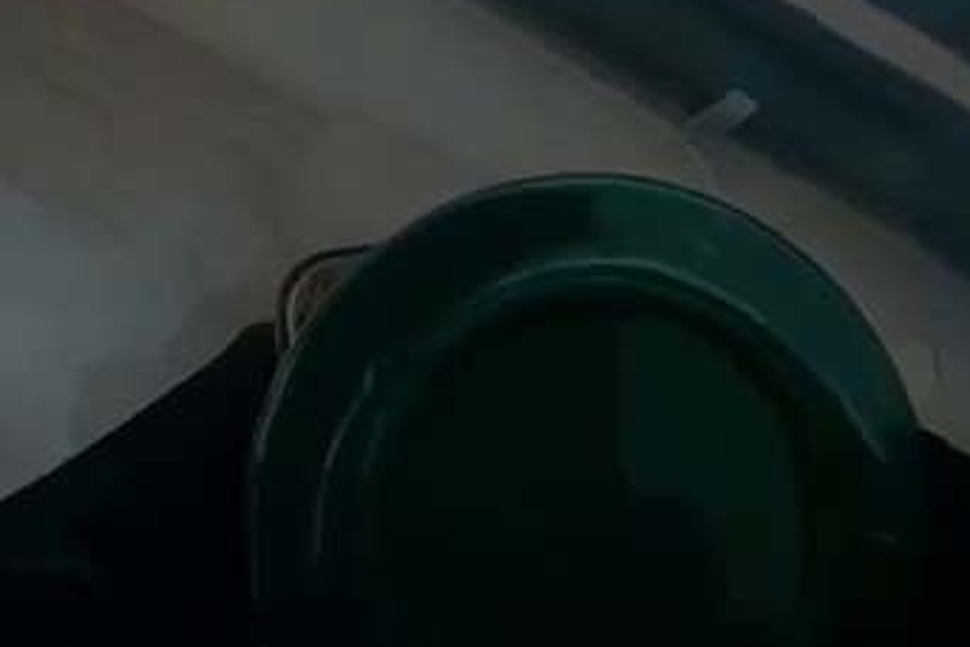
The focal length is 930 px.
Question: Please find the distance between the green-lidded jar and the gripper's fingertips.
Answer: 4.3cm

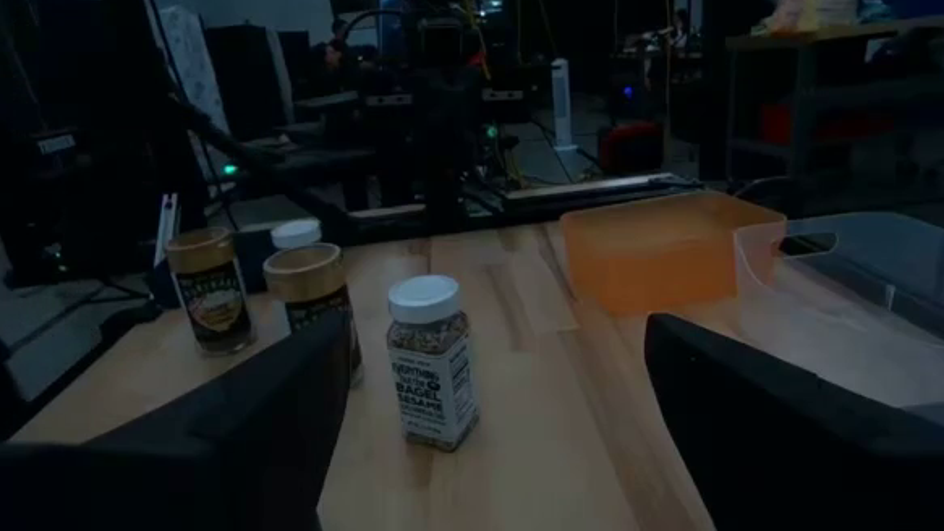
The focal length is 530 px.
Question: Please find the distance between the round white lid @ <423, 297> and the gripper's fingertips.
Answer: 21.6cm

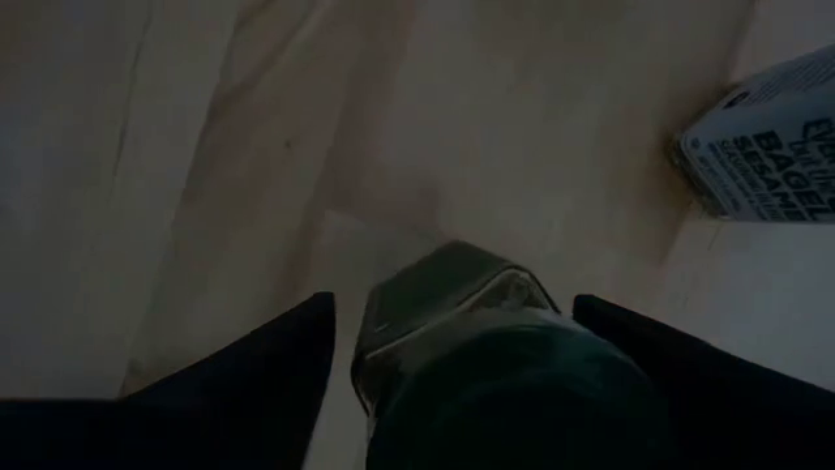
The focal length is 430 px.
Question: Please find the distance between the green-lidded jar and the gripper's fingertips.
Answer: 4.6cm

